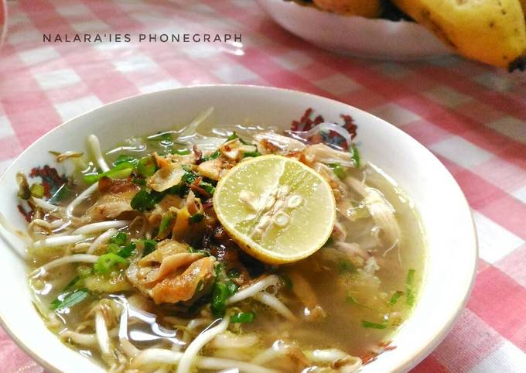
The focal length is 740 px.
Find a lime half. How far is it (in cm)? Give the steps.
Location: (275, 209)
Endpoints: (216, 187), (331, 229)
Size in the image = √((331 - 216)² + (229 - 187)²) = 122 px
Physical size ≈ 4.3 cm
Distance = focal length · physical size / size in the image = 740 · 4.3 / 122 = 26.1 cm
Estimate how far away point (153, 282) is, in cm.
24.6
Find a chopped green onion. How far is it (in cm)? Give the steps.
Location: (221, 292)
Endpoints: (218, 316), (222, 265)
Size in the image = √((222 - 218)² + (316 - 265)²) = 51 px
Physical size ≈ 1.7 cm
Distance = focal length · physical size / size in the image = 740 · 1.7 / 51 = 24.7 cm
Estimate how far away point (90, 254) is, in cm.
26.5
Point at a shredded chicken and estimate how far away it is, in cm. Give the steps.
Location: (172, 273)
Endpoints: (127, 275), (213, 271)
Size in the image = √((213 - 127)² + (275 - 271)²) = 86 px
Physical size ≈ 2.8 cm
Distance = focal length · physical size / size in the image = 740 · 2.8 / 86 = 24.1 cm
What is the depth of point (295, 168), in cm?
27.7
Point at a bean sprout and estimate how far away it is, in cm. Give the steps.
Location: (65, 261)
Endpoints: (29, 273), (97, 256)
Size in the image = √((97 - 29)² + (273 - 256)²) = 70 px
Physical size ≈ 2.5 cm
Distance = focal length · physical size / size in the image = 740 · 2.5 / 70 = 26.4 cm
